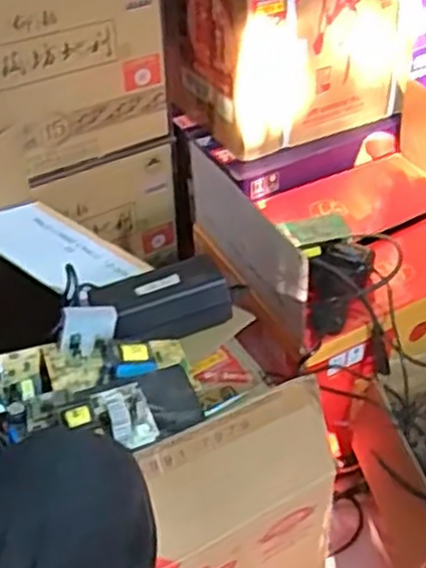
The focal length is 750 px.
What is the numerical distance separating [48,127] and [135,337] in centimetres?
40.3

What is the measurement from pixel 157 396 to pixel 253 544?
174 millimetres

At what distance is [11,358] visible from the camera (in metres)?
0.784

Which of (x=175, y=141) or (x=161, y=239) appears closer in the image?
(x=175, y=141)

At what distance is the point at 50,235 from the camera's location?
3.338ft

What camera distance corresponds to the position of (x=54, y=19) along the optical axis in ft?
3.187

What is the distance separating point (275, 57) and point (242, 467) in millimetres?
586

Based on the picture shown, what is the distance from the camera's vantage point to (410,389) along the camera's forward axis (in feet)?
3.261

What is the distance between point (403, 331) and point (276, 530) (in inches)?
12.89

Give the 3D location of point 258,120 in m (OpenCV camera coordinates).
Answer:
(0.067, -0.240, 1.084)

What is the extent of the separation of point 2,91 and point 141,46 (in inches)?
8.18

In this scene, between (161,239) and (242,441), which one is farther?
(161,239)

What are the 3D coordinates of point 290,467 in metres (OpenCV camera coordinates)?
(0.074, 0.172, 0.723)

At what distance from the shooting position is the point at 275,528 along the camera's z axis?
75.7 cm

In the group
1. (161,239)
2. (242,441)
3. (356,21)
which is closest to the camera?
(242,441)

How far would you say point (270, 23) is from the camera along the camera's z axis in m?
0.981

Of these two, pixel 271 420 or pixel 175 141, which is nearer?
pixel 271 420

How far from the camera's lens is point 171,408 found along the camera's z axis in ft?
2.356

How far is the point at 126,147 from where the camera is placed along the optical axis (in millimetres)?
1157

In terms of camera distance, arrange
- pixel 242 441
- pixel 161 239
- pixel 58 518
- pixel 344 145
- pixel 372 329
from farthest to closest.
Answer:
pixel 161 239 > pixel 344 145 > pixel 372 329 > pixel 242 441 > pixel 58 518

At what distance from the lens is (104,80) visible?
42.24 inches

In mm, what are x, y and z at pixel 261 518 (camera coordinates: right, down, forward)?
(46, 219, 729)

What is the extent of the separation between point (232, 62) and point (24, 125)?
12.00 inches
